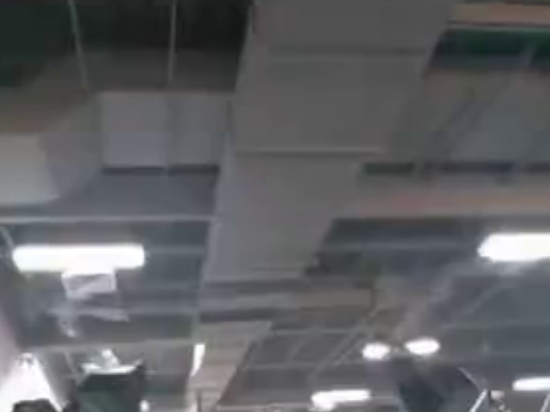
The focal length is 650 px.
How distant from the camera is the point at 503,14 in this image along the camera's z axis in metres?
3.751

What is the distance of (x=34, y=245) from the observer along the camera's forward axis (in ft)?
16.333

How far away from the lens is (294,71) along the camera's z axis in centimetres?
346.7

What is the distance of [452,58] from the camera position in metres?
4.229

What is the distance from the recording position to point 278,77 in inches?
137.74

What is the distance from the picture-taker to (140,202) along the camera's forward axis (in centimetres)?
463.2

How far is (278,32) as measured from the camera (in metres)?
3.227

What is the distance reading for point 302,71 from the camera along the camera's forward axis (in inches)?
136.74

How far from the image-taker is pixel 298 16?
315.3cm
